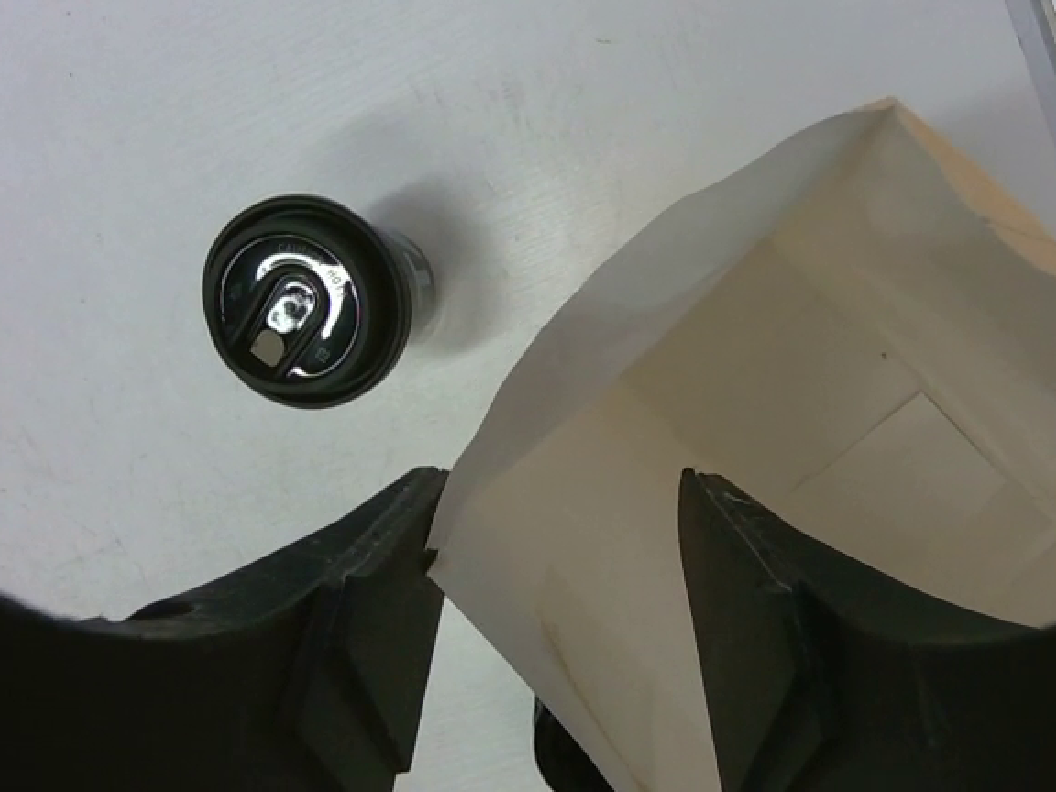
1. Test: the black lid at x=307, y=296 width greater than 40 mm? Yes or no?
yes
2. Which has the larger depth value, the paper bag at x=849, y=332 or the black lid at x=307, y=296? Use a full sentence.
Of the paper bag at x=849, y=332 and the black lid at x=307, y=296, the one with the larger depth is the paper bag.
